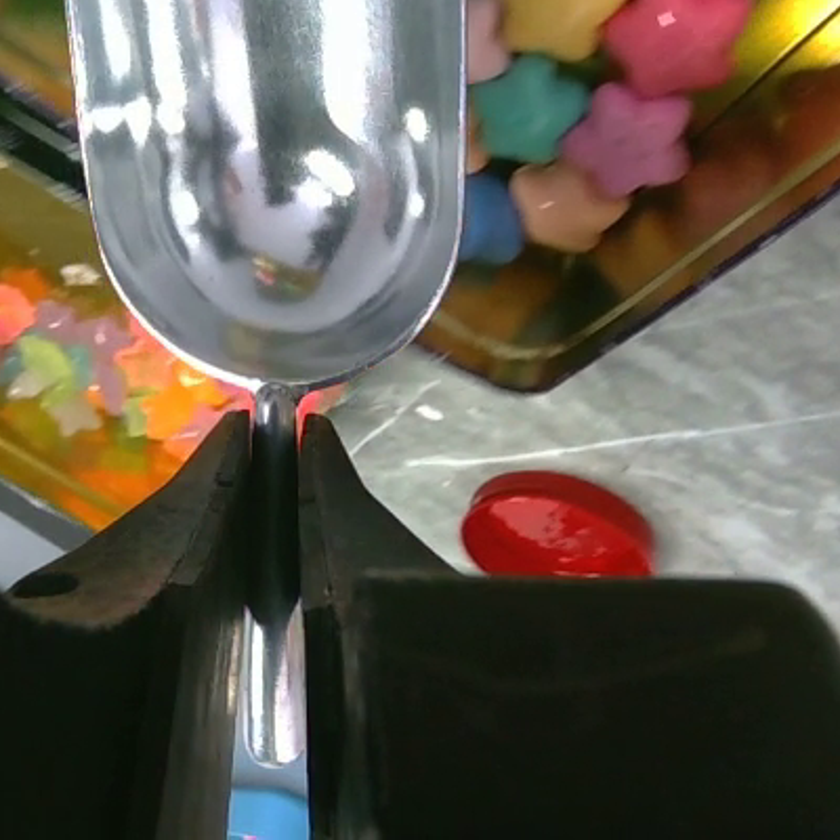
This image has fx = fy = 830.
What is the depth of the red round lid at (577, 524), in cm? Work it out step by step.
Real span ≈ 5.9 cm
Edges: (465, 521), (647, 526)
Apparent span = √((647 - 465)² + (526 - 521)²) = 182 px
Distance from the camera = focal length × real span / apparent span = 830 × 5.9 / 182 = 26.9 cm
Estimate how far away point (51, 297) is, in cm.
29.4
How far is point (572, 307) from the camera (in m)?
0.170
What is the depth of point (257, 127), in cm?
10.3
